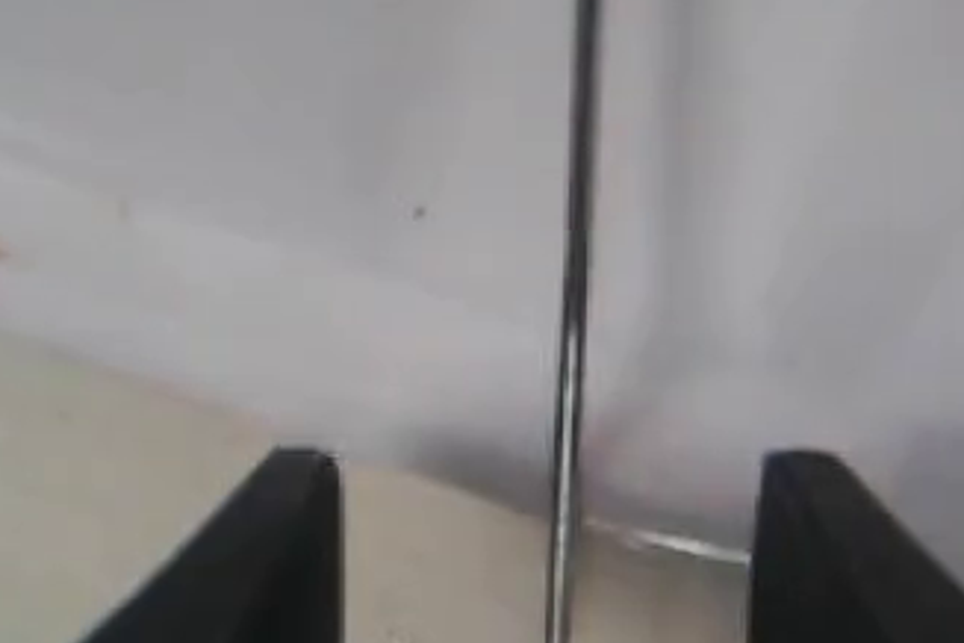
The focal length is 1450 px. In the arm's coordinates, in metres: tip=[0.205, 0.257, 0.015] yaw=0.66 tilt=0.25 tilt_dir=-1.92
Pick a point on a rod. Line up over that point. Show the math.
Rod: at (579, 213)
Where the gripper would land: (595, 412)
Error right in the image ≈ -0.002 m
Error up in the image ≈ 0.020 m
Image right, in the arm's axes = (cos(yaw), sin(yaw)) = (cos(0.66), sin(0.66)) = (0.790, 0.613)
Image up, in the arm's axes = (-sin(yaw), cos(yaw)) = (-0.613, 0.790)
Move = error right * image right + error up * image up = -0.002 * (0.790, 0.613) + 0.020 * (-0.613, 0.790) = (-0.014, 0.015) m
New position = tip + move = (0.205, 0.257) + (-0.014, 0.015) = (0.191, 0.272) m
Length of the move = sqrt((-0.014)^2 + 0.015^2) = 0.021 m
Lined up before the move (within 0.02 m)? 0.021 >= 0.02, so no
